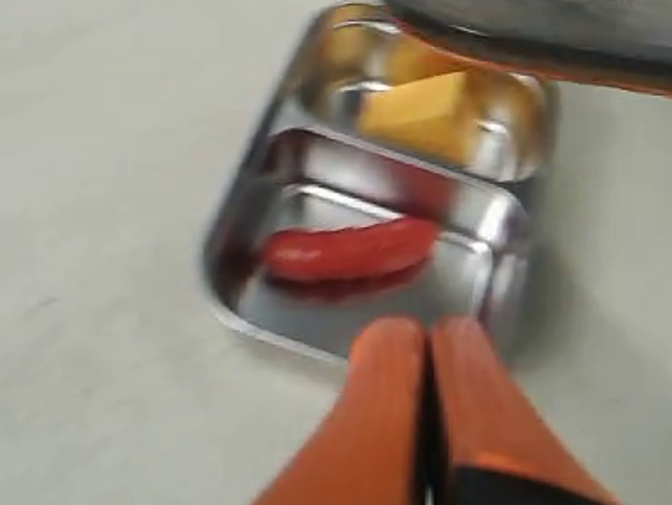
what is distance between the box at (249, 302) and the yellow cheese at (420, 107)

14.5 centimeters

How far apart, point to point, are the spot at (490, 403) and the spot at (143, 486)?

36.9 centimeters

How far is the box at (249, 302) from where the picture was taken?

47.8 centimeters

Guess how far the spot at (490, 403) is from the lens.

9.3 centimeters

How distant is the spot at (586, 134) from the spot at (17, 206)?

33.7 centimeters

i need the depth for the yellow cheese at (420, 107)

50.1 centimeters

